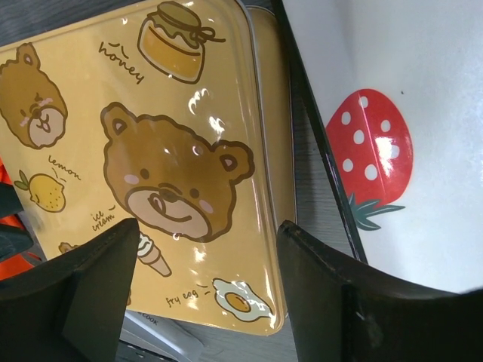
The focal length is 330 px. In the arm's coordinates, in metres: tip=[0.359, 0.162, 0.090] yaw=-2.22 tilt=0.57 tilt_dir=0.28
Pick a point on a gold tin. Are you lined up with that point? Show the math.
Gold tin: at (125, 99)
Going straight down, the gripper lands at: (218, 209)
Error right in the picture: about -0.050 m
Error up in the picture: about 0.048 m
Picture right, in the arm's axes = (cos(yaw), sin(yaw)) = (cos(-2.22), sin(-2.22)) = (-0.605, -0.797)
Picture up, in the arm's axes = (-sin(yaw), cos(yaw)) = (0.797, -0.605)
Move = error right * picture right + error up * picture up = -0.050 * (-0.605, -0.797) + 0.048 * (0.797, -0.605) = (0.069, 0.011) m
Goal = tip + move = (0.359, 0.162) + (0.069, 0.011) = (0.428, 0.173) m
Distance to move = sqrt(0.069^2 + 0.011^2) = 0.070 m
Lined up (within 0.02 m)? 0.070 >= 0.02, so no
